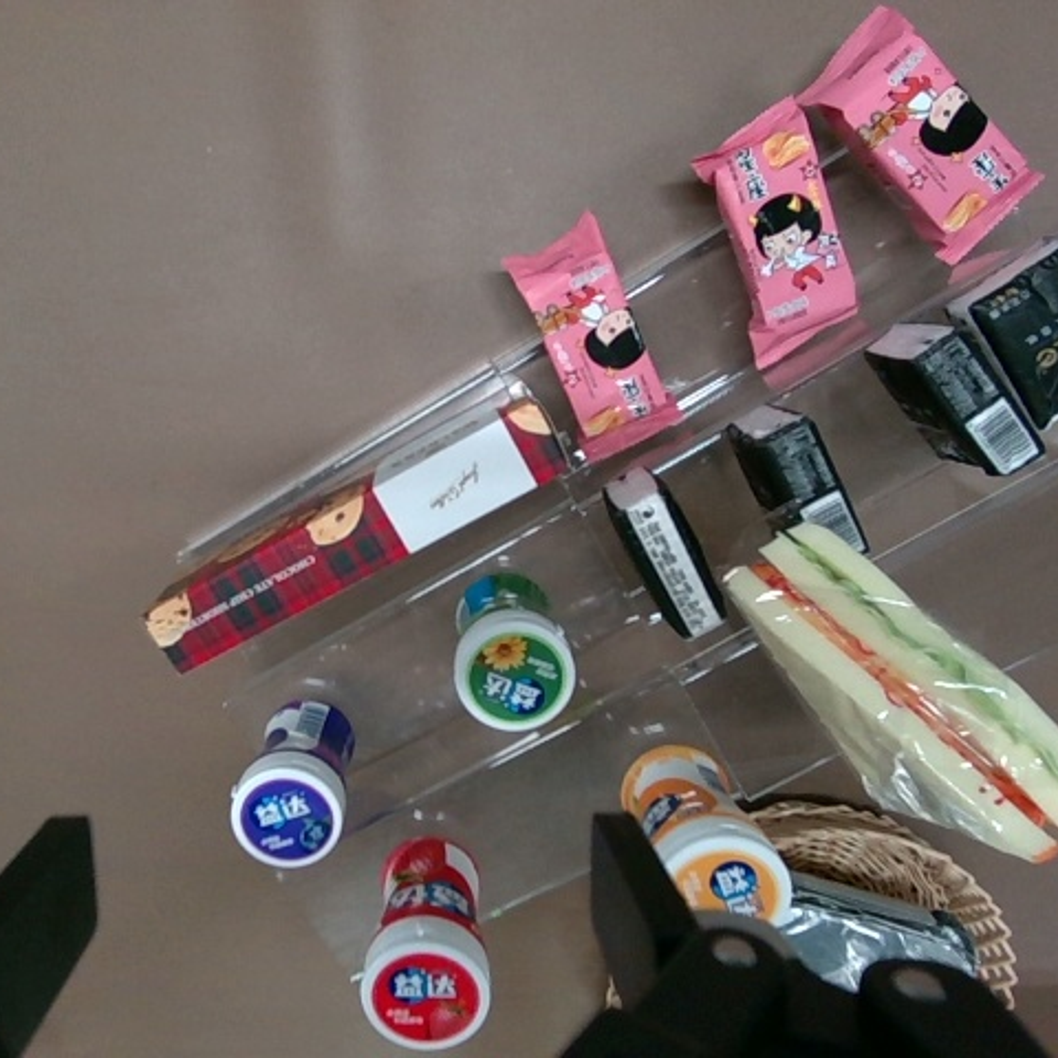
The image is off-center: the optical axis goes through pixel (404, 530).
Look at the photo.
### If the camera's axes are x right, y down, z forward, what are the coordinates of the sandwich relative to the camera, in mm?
[204, 63, 331]

